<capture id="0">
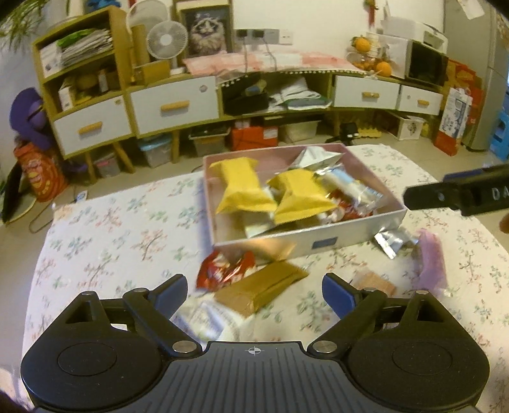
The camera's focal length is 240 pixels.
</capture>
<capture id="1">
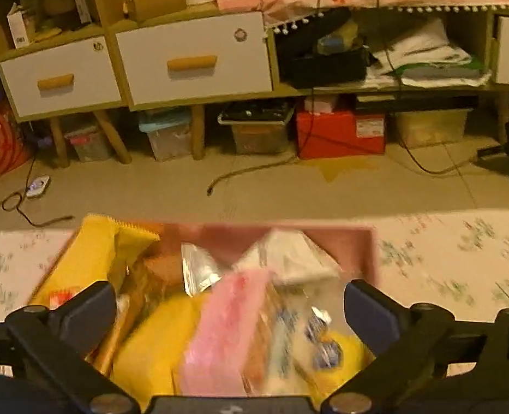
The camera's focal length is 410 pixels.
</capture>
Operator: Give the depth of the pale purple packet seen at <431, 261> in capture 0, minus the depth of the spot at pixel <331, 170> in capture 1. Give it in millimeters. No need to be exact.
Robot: -777 mm.
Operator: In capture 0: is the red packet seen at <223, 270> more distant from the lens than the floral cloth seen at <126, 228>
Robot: Nope.
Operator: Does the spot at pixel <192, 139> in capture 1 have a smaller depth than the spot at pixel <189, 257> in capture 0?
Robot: Nope.
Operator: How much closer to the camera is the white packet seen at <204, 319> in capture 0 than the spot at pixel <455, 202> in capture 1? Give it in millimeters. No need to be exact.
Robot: 657 mm.
